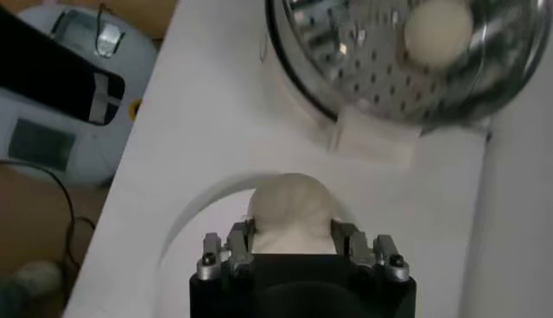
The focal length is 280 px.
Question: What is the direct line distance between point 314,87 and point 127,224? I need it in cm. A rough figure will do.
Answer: Approx. 32cm.

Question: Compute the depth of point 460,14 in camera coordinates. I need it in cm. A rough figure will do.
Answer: Approx. 31cm.

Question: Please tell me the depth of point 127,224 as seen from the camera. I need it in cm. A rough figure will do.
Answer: Approx. 40cm.

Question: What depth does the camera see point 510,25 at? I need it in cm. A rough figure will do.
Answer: Approx. 33cm.

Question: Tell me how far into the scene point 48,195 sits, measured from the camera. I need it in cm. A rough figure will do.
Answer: Approx. 102cm.

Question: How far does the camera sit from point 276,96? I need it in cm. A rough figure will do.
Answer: Approx. 46cm.

